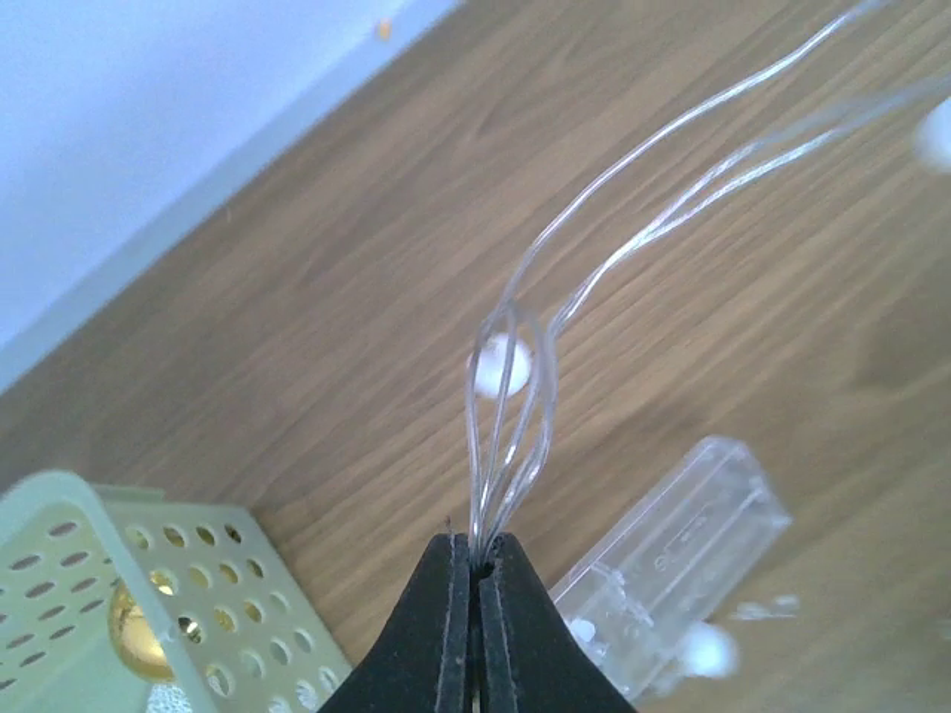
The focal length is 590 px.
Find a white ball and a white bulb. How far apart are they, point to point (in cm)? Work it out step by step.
White ball: at (932, 155), depth ≈ 20.0 cm
White bulb: at (708, 649), depth ≈ 18.4 cm
Difference across the image ≈ 18.4 cm
Depth difference = 20.0 - 18.4 = 1.6 cm
Straight-line distance = √(difference across the image² + depth difference²) = √(18.4² + 1.6²) = 18.5 cm
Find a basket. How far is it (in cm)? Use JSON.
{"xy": [256, 649], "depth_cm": 16.5}
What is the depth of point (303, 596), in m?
0.214
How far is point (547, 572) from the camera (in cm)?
20.0
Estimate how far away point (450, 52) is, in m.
0.255
